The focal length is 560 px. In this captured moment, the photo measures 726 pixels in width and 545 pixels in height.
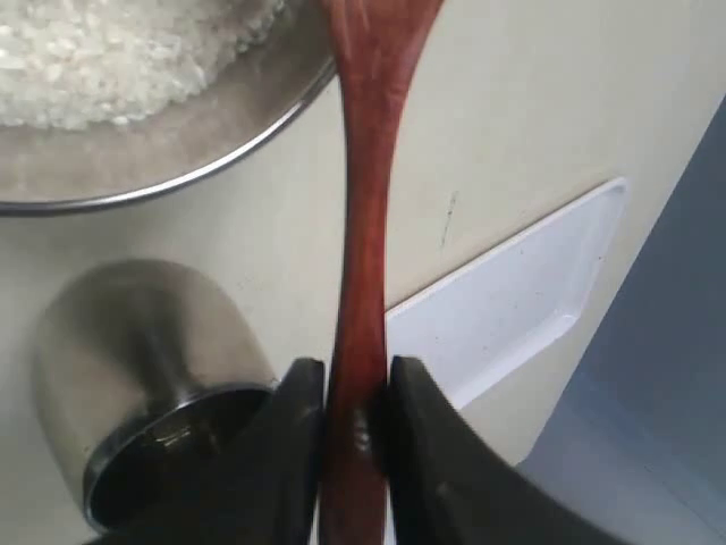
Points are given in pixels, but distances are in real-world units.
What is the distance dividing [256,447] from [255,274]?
0.182m

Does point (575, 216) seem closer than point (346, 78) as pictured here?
No

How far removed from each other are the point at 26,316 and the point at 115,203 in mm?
108

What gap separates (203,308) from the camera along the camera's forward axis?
192 mm

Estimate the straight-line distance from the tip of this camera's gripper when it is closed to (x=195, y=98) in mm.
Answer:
85

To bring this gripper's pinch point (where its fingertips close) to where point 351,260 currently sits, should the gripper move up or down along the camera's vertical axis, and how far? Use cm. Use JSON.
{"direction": "up", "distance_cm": 3.0}

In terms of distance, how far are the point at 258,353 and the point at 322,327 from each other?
12.7 cm

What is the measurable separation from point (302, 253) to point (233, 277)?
0.117ft

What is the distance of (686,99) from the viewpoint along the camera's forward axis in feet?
1.382

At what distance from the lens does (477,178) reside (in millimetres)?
319

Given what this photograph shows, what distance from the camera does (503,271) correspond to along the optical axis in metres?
0.404

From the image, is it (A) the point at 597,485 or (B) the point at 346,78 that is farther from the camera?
(A) the point at 597,485

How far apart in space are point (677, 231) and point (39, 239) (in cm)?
76.9

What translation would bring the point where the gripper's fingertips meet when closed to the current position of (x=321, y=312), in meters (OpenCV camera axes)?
(-0.021, 0.003, 0.186)

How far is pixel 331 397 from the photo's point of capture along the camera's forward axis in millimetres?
103

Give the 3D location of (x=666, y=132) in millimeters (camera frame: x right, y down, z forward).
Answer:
(234, -89, 433)

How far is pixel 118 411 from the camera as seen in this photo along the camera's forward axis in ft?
0.523

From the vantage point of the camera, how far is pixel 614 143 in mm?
393

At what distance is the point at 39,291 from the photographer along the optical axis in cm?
19.8

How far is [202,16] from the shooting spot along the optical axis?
0.134 meters

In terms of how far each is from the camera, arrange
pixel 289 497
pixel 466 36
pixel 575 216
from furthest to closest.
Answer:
pixel 575 216, pixel 466 36, pixel 289 497

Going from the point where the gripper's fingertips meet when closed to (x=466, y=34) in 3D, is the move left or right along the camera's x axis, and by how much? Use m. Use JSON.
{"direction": "right", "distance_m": 0.047}

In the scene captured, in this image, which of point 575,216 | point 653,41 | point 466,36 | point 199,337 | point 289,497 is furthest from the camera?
point 575,216

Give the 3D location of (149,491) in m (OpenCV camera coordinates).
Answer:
(-0.067, 0.077, 0.178)

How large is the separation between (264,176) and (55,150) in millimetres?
105

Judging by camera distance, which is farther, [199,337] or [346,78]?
[199,337]

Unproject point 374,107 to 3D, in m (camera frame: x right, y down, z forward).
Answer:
(0.002, -0.024, 0.096)
